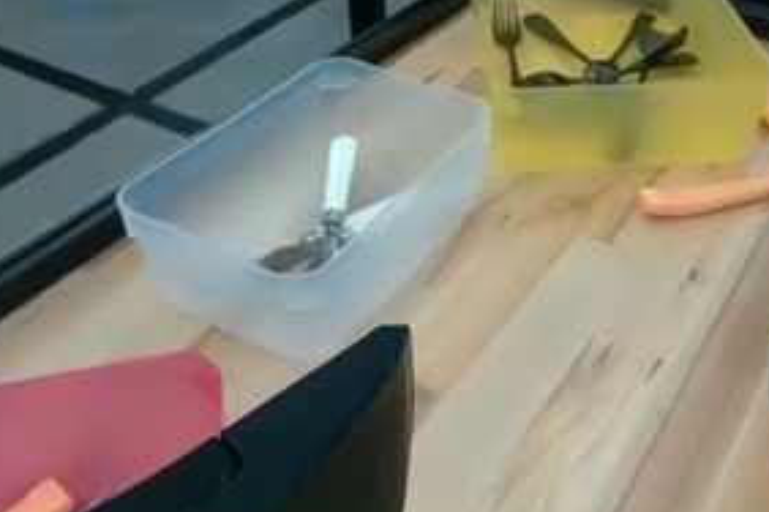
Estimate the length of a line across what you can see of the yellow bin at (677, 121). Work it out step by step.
Real size ≈ 21.2 cm
Edge pixels: (484, 56), (760, 46)
Apparent size = √((760 - 484)² + (56 - 46)²) = 276 px
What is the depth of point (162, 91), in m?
2.213
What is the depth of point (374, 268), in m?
0.459
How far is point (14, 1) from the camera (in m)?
2.596
